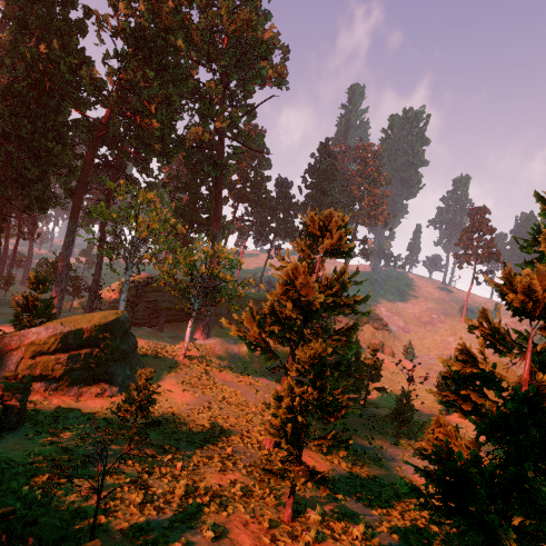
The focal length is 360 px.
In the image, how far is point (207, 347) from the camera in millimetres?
38039

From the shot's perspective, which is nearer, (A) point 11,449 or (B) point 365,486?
(A) point 11,449

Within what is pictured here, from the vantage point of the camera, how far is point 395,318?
251 feet

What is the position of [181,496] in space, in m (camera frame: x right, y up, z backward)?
(-3.29, -8.05, -12.28)

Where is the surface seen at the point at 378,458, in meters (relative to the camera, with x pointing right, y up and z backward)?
(6.84, -12.14, -22.71)

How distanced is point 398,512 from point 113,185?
35401 mm

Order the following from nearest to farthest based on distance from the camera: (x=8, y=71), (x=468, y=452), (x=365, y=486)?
1. (x=468, y=452)
2. (x=365, y=486)
3. (x=8, y=71)

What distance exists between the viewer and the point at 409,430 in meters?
28.2

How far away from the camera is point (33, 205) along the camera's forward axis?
104 feet

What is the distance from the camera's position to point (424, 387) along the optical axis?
42.6 m

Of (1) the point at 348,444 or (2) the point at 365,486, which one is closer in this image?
(1) the point at 348,444

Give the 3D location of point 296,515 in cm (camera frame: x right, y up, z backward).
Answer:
(82, -865, -1223)

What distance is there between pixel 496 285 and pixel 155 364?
23332 millimetres

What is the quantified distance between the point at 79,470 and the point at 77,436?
332cm

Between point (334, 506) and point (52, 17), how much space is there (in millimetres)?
46048

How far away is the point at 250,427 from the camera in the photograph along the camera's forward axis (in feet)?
69.7

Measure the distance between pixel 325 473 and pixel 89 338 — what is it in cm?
1635

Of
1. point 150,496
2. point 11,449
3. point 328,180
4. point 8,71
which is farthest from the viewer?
point 328,180

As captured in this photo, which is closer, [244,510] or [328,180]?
[244,510]

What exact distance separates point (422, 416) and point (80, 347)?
31.0m

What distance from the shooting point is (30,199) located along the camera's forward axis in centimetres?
3214

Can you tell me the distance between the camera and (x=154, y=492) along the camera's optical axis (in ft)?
40.1

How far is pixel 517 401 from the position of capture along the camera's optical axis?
21.3 feet
